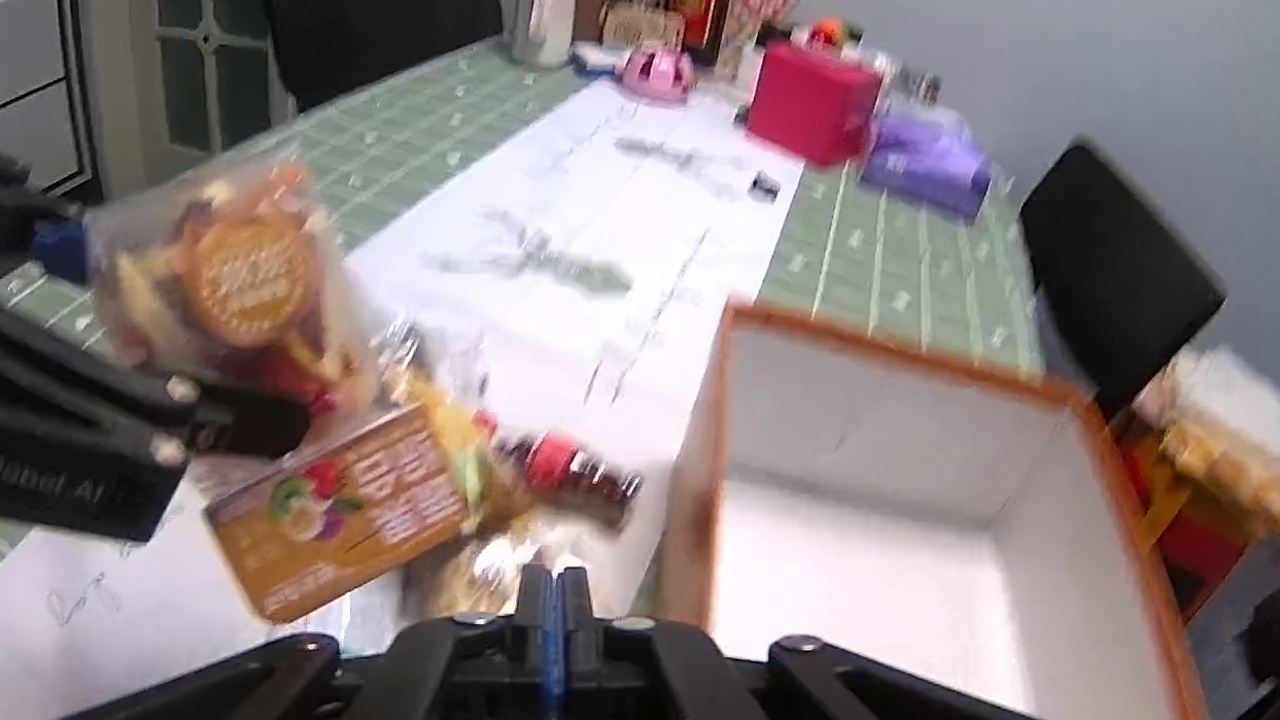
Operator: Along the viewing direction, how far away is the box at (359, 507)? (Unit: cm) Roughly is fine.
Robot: about 20 cm
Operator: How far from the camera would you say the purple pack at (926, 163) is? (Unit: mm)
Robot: about 763 mm
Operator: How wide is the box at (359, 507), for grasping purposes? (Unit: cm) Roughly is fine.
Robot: about 4 cm
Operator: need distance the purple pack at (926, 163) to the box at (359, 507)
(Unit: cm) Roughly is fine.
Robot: about 78 cm
